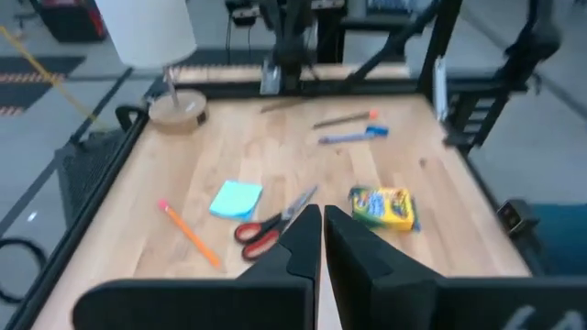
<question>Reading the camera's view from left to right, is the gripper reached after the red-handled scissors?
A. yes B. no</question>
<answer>A.</answer>
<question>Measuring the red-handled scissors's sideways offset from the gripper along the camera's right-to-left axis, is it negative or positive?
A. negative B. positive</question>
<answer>B.</answer>
